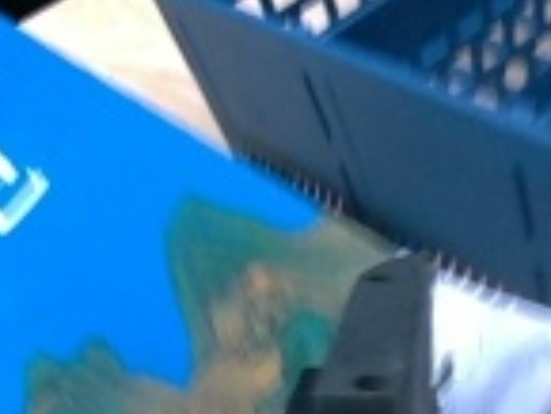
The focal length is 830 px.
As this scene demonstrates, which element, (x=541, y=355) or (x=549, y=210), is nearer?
(x=541, y=355)

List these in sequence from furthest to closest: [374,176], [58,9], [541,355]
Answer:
[58,9] > [374,176] > [541,355]

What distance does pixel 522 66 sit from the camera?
1.002ft

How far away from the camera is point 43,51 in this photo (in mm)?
225

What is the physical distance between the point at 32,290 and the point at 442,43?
0.157 m

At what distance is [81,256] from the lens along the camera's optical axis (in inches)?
7.31

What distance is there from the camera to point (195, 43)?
0.306 m

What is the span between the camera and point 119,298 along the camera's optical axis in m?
0.175

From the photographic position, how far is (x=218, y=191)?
17.9 centimetres

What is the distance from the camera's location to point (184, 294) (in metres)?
0.169

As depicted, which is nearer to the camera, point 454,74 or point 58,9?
point 454,74

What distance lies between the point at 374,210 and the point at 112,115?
100 mm

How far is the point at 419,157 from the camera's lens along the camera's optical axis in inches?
8.83

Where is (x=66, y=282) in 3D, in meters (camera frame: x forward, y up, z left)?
(0.184, -0.016, 0.041)

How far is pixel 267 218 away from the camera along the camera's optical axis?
0.170 m

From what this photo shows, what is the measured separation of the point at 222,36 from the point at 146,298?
133mm

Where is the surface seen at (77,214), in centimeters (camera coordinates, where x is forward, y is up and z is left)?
(19.2, -0.2, 4.0)

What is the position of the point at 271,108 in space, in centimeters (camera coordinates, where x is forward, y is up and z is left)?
(29.0, 3.3, 0.0)

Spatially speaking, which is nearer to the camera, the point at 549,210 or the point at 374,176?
the point at 549,210

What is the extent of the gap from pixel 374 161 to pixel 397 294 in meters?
0.161

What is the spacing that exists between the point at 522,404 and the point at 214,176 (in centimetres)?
8.7

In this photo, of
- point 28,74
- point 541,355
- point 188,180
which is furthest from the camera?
point 28,74
